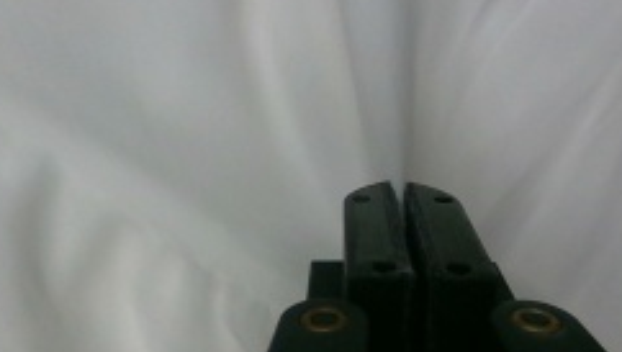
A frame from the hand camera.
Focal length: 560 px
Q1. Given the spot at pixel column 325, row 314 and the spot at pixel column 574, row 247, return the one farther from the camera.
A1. Looks like the spot at pixel column 574, row 247.

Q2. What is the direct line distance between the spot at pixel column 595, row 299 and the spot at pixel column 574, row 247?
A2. About 1.8 centimetres.

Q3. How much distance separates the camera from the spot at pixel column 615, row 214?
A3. Roughly 18.3 centimetres from the viewpoint.

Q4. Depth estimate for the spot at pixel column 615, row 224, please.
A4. That's 18.2 centimetres.

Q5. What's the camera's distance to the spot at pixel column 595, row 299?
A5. Approximately 16.8 centimetres.

